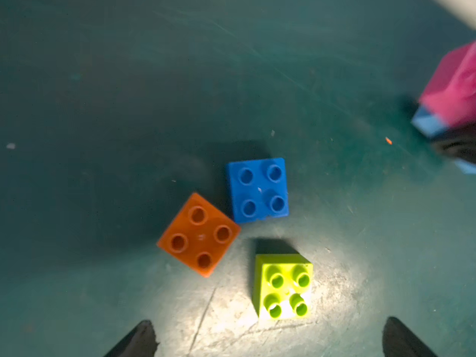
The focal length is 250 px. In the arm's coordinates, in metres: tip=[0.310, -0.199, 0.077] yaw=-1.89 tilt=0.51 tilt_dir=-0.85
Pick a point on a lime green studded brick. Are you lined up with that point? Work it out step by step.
Lime green studded brick: pixel (283, 285)
Spot straight below the gripper: (241, 256)
Error right in the picture ≈ 0.020 m
Error up in the picture ≈ -0.009 m
Picture right, in the arm's axes = (cos(yaw), sin(yaw)) = (cos(-1.89), sin(-1.89)) = (-0.314, -0.949)
Picture up, in the arm's axes = (-sin(yaw), cos(yaw)) = (0.949, -0.314)
Move = error right × picture right + error up × picture up = 0.020 × (-0.314, -0.949) + (-0.009) × (0.949, -0.314) = (-0.015, -0.016) m
Goal = tip + move = (0.310, -0.199) + (-0.015, -0.016) = (0.295, -0.215) m
Distance to move = √((-0.015)² + (-0.016)²) = 0.022 m
Lined up (within 0.02 m)? 0.022 ≥ 0.02, so no
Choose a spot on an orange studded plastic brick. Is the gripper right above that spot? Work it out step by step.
Orange studded plastic brick: pixel (199, 235)
Spot straight below the gripper: (241, 256)
Error right in the picture ≈ -0.025 m
Error up in the picture ≈ 0.019 m
Picture right, in the arm's axes = (cos(yaw), sin(yaw)) = (cos(-1.89), sin(-1.89)) = (-0.314, -0.949)
Picture up, in the arm's axes = (-sin(yaw), cos(yaw)) = (0.949, -0.314)
Move = error right × picture right + error up × picture up = -0.025 × (-0.314, -0.949) + 0.019 × (0.949, -0.314) = (0.026, 0.018) m
Goal = tip + move = (0.310, -0.199) + (0.026, 0.018) = (0.336, -0.181) m
Distance to move = √(0.026² + 0.018²) = 0.032 m
Lined up (within 0.02 m)? 0.032 ≥ 0.02, so no
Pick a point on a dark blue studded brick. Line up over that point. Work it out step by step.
Dark blue studded brick: pixel (258, 190)
Spot straight below the gripper: (241, 256)
Error right in the picture ≈ 0.006 m
Error up in the picture ≈ 0.040 m
Picture right, in the arm's axes = (cos(yaw), sin(yaw)) = (cos(-1.89), sin(-1.89)) = (-0.314, -0.949)
Picture up, in the arm's axes = (-sin(yaw), cos(yaw)) = (0.949, -0.314)
Move = error right × picture right + error up × picture up = 0.006 × (-0.314, -0.949) + 0.040 × (0.949, -0.314) = (0.036, -0.018) m
Goal = tip + move = (0.310, -0.199) + (0.036, -0.018) = (0.346, -0.217) m
Distance to move = √(0.036² + (-0.018)²) = 0.040 m
Already lined up (within 0.02 m)? 0.040 ≥ 0.02, so no
